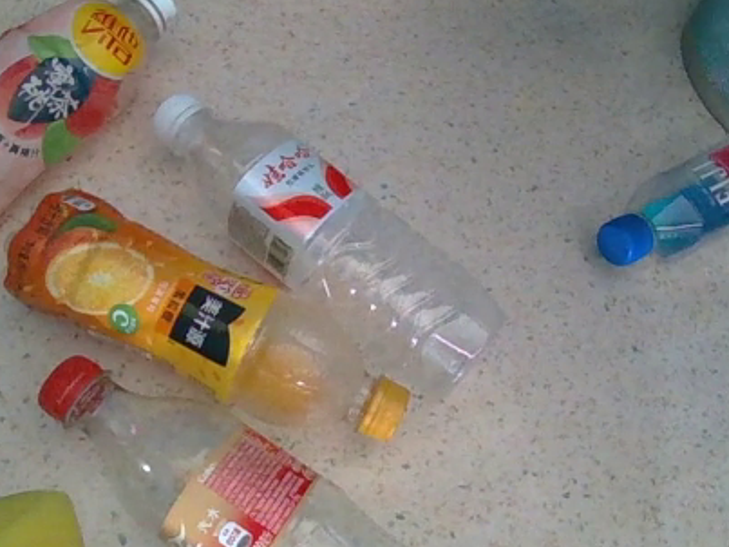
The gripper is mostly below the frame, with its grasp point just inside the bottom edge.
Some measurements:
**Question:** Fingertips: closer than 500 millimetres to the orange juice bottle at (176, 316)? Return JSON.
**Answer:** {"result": true}

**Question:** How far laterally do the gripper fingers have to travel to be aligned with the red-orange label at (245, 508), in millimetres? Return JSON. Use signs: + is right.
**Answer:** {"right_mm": -65}

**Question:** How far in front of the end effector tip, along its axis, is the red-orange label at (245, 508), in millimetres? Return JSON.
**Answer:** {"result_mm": 148}

